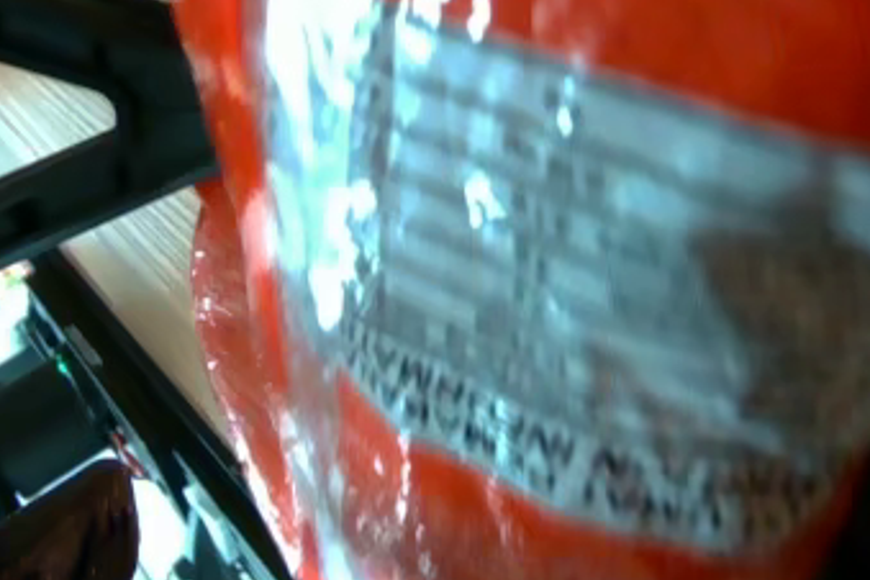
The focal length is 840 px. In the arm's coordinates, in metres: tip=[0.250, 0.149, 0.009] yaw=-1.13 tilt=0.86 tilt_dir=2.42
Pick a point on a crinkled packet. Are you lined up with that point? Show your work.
Crinkled packet: pixel (648, 121)
Going straight down, the gripper lands at: (431, 501)
Gap right in the picture ≈ 0.014 m
Gap up in the picture ≈ 0.058 m
Picture right, in the arm's axes = (cos(yaw), sin(yaw)) = (cos(-1.13), sin(-1.13)) = (0.427, -0.904)
Picture up, in the arm's axes = (-sin(yaw), cos(yaw)) = (0.904, 0.427)
Move = gap right · picture right + gap up · picture up = 0.014 · (0.427, -0.904) + 0.058 · (0.904, 0.427) = (0.058, 0.012) m
New position = tip + move = (0.250, 0.149) + (0.058, 0.012) = (0.308, 0.161) m
Distance to move = √(0.058² + 0.012²) = 0.059 m
Lined up (within 0.02 m)? 0.059 ≥ 0.02, so no
